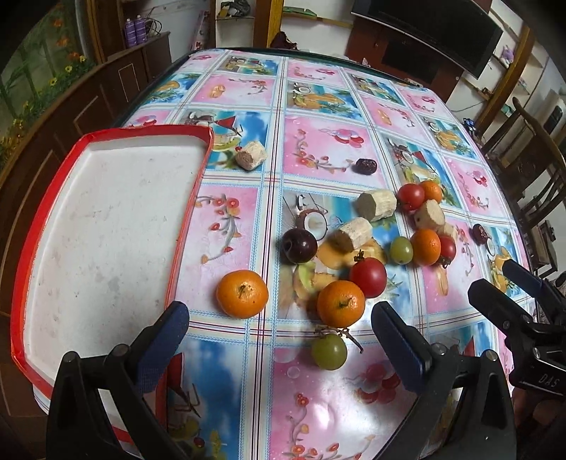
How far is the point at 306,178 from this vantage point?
0.718 ft

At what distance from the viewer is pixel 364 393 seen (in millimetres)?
131

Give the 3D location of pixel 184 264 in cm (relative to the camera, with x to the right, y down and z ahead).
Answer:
(-7.9, 2.1, 16.5)

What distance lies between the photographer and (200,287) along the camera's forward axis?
0.521 ft

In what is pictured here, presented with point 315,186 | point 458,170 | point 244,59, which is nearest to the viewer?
point 315,186

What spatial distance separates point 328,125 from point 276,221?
0.177 m

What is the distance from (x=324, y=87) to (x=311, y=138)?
19.3 centimetres

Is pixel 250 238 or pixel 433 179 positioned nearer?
pixel 250 238

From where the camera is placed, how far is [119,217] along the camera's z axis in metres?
0.167

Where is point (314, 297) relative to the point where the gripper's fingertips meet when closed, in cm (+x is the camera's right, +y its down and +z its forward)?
(2.7, 1.1, 3.5)

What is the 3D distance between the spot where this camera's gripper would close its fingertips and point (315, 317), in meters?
0.046

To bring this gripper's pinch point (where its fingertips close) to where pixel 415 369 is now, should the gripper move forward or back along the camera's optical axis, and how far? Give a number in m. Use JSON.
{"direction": "back", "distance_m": 0.072}

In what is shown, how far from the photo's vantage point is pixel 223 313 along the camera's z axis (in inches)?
6.00

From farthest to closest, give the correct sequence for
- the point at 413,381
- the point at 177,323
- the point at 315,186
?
the point at 315,186 → the point at 177,323 → the point at 413,381

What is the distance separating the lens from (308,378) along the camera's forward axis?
0.136 m

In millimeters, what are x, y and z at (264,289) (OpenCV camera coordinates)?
(-11, 33, 143)

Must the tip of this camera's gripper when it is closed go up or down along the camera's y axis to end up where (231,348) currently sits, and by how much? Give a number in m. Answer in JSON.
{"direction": "down", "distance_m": 0.044}

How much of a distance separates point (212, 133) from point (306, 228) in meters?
0.136

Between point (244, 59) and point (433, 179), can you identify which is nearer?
point (433, 179)

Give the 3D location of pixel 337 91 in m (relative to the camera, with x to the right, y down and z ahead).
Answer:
(0.108, -0.281, 0.336)

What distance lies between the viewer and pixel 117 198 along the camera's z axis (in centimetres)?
17.5

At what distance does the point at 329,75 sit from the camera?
1.245 feet

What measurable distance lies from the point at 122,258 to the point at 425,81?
6.716 ft

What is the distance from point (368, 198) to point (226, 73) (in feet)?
1.189

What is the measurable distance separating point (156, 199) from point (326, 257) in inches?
6.58

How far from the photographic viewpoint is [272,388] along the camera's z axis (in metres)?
0.130

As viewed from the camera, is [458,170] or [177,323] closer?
[177,323]
